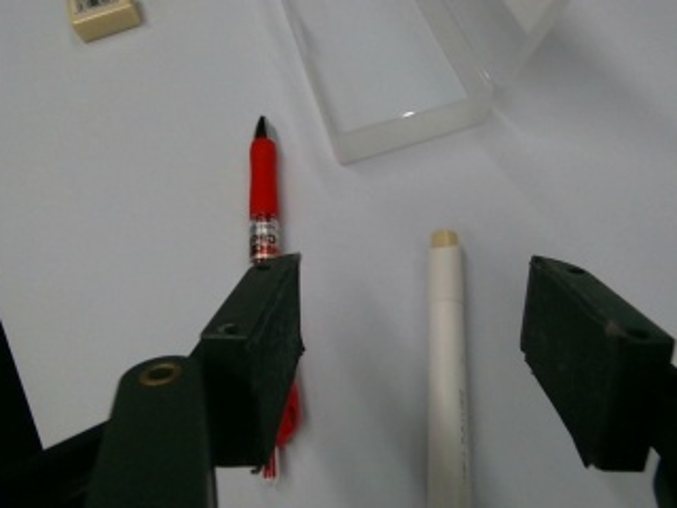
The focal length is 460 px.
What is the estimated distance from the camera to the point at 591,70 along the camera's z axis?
0.21 metres

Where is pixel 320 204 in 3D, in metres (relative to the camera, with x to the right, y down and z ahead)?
(-0.007, -0.021, 0.196)

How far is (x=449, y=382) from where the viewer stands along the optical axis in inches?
5.99

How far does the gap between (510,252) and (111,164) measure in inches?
7.19

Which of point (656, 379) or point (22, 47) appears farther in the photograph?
point (22, 47)

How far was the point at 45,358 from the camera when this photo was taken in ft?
0.60

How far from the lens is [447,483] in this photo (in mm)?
140

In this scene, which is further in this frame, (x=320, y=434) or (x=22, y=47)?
(x=22, y=47)

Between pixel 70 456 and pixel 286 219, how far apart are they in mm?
138

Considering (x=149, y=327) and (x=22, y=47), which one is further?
(x=22, y=47)

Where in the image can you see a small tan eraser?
[104,17]

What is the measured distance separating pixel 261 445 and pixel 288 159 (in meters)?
0.15

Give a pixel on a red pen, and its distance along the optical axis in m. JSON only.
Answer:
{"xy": [263, 195], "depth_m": 0.190}

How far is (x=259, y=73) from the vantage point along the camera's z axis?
0.23 m

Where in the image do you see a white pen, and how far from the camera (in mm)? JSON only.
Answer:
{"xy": [445, 350], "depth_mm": 157}

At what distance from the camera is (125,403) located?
0.06 metres

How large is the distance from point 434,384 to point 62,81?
0.788 feet

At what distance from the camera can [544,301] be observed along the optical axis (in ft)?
0.30

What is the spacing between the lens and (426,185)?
0.19 metres

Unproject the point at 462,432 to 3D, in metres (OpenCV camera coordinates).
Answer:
(0.040, 0.058, 0.146)
